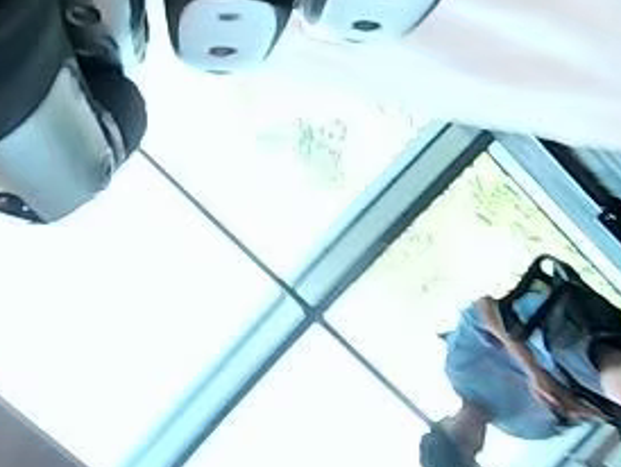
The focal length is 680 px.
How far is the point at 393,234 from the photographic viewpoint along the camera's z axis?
2313 millimetres

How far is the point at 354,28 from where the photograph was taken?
0.378ft

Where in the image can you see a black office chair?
(567, 286)

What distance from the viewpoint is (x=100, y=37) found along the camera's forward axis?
0.10m

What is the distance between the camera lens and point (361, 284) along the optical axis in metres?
2.32

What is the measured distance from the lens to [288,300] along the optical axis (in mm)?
2214

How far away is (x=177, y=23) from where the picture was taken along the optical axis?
3.97 inches

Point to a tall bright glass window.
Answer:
(205, 320)
